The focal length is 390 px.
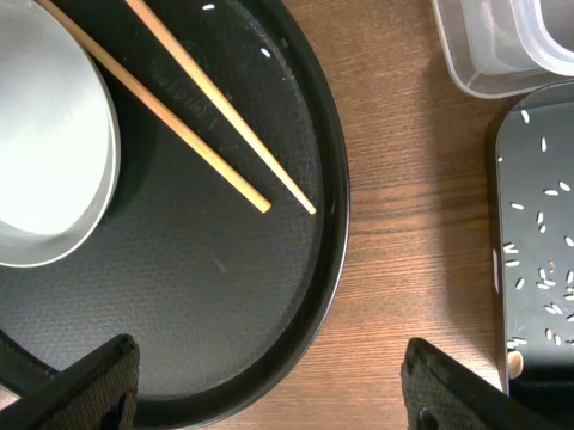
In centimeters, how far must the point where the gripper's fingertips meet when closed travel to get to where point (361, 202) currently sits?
16.2

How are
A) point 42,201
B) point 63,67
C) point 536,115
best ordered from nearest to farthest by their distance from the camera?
point 536,115, point 63,67, point 42,201

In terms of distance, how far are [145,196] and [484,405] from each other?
0.243m

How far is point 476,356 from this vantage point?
0.251 metres

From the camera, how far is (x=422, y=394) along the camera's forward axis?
0.274 feet

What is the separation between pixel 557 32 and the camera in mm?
201

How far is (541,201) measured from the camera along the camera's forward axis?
221 mm

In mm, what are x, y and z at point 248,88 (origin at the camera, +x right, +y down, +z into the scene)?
(-24, -77, 235)

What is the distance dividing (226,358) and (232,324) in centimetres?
2.9

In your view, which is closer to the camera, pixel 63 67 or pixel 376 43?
pixel 376 43

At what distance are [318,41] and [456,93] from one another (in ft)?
0.273

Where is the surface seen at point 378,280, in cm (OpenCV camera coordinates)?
(5.8, 4.2, 25.1)

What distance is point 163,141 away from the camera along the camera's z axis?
253 millimetres

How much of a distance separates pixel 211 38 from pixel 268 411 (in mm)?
262

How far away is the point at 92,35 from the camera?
0.245 m

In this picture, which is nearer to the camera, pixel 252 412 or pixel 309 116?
pixel 309 116

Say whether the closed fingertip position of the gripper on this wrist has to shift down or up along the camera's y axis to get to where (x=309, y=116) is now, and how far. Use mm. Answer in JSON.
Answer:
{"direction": "up", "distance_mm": 93}

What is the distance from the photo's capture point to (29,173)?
276 mm

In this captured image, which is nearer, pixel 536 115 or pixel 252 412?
pixel 536 115

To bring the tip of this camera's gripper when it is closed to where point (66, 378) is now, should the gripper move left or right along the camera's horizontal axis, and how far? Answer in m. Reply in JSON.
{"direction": "left", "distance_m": 0.035}

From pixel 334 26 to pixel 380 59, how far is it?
3.3 cm

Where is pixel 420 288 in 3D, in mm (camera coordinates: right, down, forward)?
(83, 46, 248)

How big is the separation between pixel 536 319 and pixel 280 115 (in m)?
0.195

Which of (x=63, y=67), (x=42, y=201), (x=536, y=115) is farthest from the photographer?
(x=42, y=201)

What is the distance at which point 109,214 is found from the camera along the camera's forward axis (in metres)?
0.272

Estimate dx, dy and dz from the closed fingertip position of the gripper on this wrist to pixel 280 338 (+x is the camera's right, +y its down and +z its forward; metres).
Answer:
(0.000, 0.050, 0.170)

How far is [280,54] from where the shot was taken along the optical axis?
226mm
